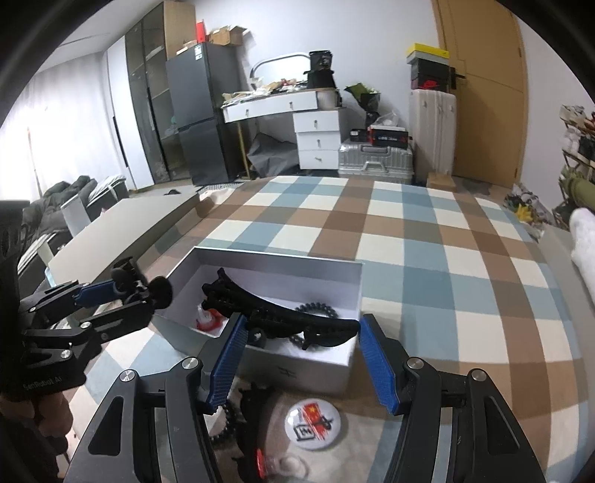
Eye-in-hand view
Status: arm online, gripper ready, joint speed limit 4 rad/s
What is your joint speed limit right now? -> 4 rad/s
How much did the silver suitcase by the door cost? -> I can't tell the suitcase's price from a photo.
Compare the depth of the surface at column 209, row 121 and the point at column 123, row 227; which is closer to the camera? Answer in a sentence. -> Of the surface at column 209, row 121 and the point at column 123, row 227, nearest the camera position is the point at column 123, row 227.
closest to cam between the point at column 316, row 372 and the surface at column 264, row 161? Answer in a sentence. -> Looking at the point at column 316, row 372 and the surface at column 264, row 161, the camera sits closer to the point at column 316, row 372.
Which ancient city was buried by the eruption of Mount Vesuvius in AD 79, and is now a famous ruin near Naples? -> Pompeii was buried by that eruption.
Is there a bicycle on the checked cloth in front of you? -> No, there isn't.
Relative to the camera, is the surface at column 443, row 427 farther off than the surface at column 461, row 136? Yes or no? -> no
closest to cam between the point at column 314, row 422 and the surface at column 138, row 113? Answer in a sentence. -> Of the point at column 314, row 422 and the surface at column 138, row 113, nearest the camera position is the point at column 314, row 422.
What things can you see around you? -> An open box, a black strap-like item, a round badge, a checked cloth, a desk, a fridge, suitcases and a door.
